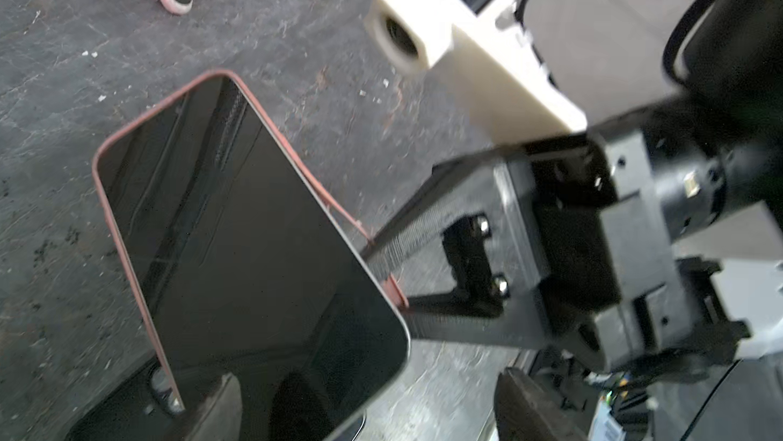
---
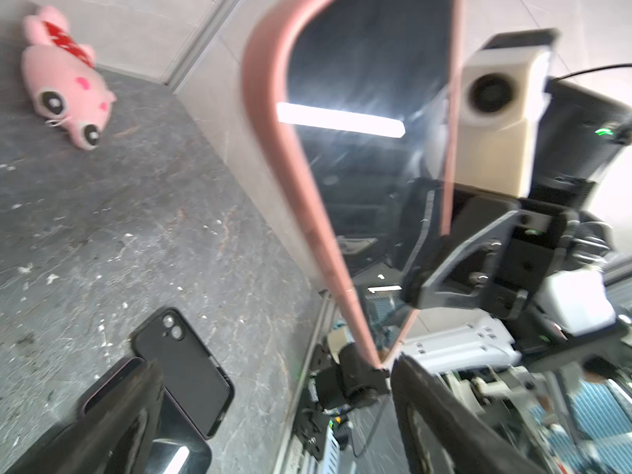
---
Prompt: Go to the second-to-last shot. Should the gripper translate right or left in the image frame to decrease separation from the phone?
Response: left

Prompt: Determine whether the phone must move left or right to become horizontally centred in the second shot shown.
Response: right

